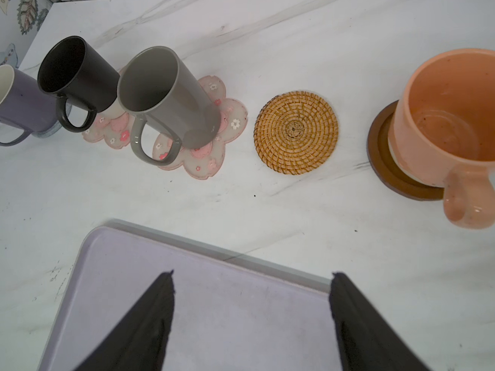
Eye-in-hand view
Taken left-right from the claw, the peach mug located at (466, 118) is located 21.1 cm to the right.
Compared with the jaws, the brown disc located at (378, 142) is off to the right.
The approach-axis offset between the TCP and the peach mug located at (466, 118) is 17.5 cm.
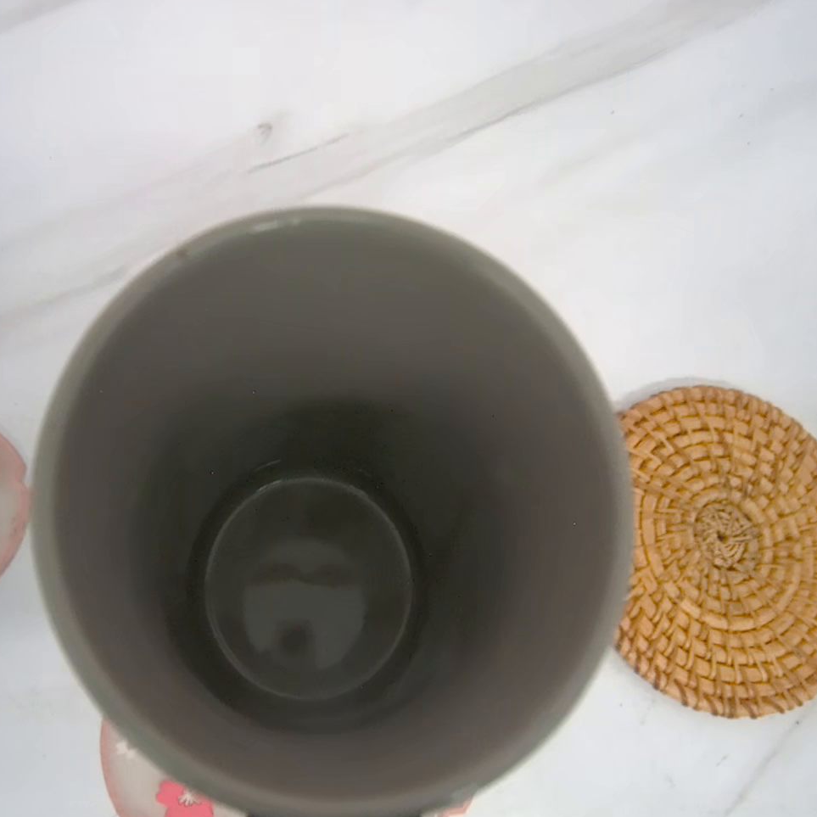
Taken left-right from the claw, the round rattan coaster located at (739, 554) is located 13.7 cm to the right.
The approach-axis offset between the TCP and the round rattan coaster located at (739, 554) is 10.1 cm.
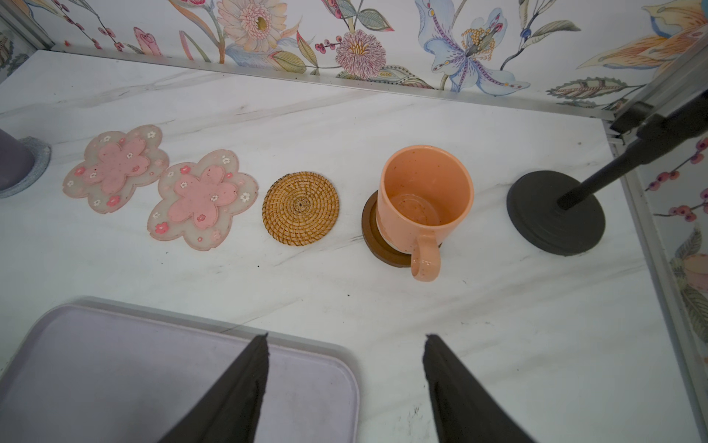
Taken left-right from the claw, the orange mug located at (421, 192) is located 9.5 cm to the right.
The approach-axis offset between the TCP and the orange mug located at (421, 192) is 23.2 cm.
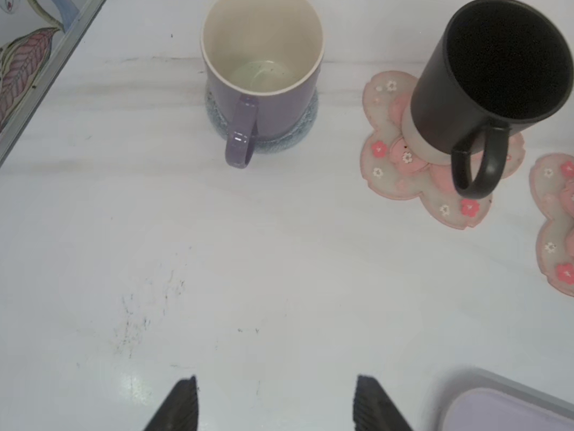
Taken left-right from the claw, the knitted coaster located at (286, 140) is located 0.7 cm to the right.
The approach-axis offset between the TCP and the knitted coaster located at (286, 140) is 24.6 cm.
